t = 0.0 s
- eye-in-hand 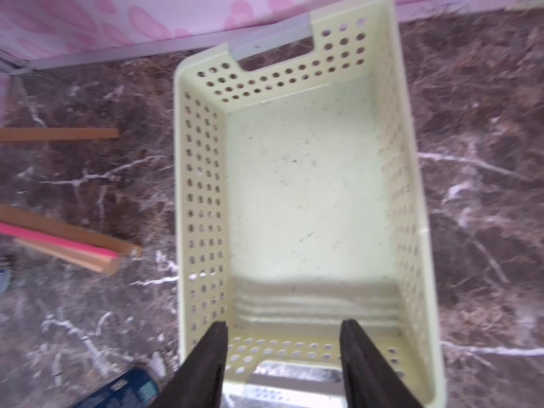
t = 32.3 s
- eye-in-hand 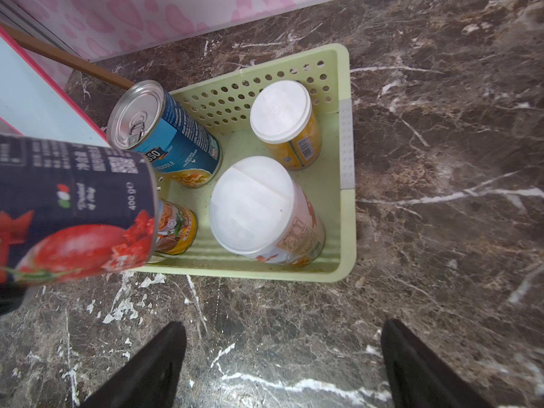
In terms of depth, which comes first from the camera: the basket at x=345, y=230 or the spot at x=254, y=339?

Pretty sure it's the basket at x=345, y=230.

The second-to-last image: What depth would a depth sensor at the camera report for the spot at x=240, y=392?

19.3 centimetres or so.

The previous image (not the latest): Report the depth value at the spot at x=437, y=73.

Estimated at 23.2 centimetres.

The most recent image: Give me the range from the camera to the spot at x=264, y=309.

I'd estimate 25.9 centimetres.

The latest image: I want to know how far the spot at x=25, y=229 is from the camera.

It's about 10.1 centimetres away.

